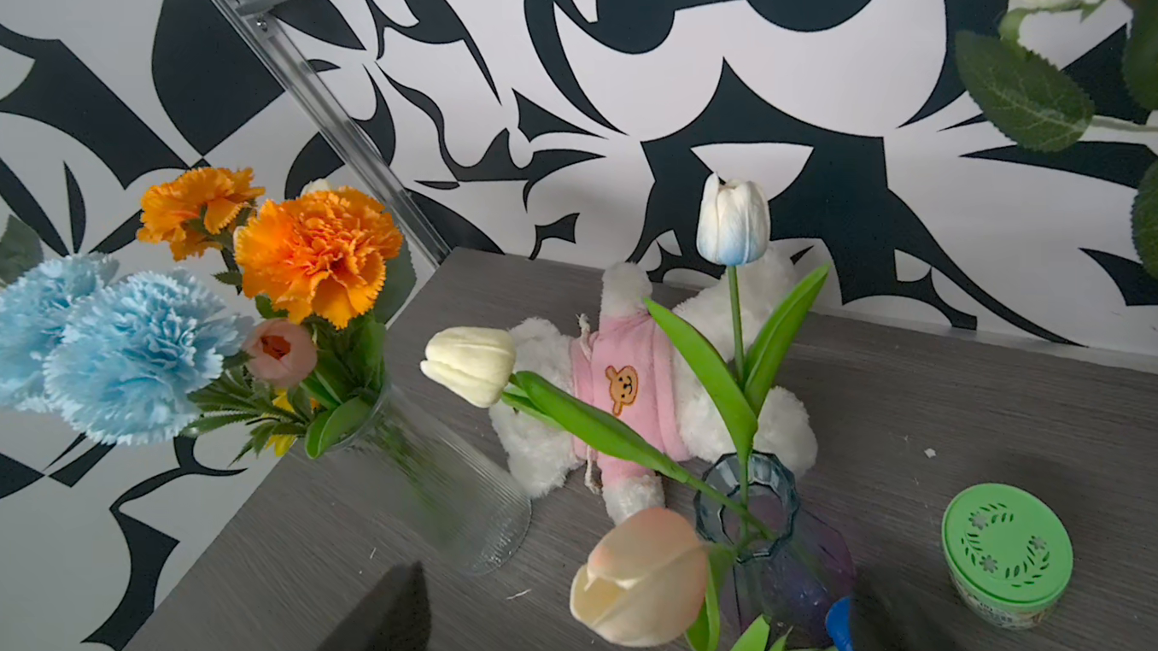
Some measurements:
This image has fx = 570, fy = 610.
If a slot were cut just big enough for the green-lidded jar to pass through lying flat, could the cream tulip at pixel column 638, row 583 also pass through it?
yes

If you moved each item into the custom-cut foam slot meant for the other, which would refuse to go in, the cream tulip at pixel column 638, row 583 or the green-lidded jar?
the green-lidded jar

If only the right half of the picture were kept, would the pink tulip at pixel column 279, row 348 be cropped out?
yes

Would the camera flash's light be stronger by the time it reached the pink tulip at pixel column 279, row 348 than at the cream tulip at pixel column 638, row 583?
no

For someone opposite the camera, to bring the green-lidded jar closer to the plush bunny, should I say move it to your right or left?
right

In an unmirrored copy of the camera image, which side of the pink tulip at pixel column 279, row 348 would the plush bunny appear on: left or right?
right

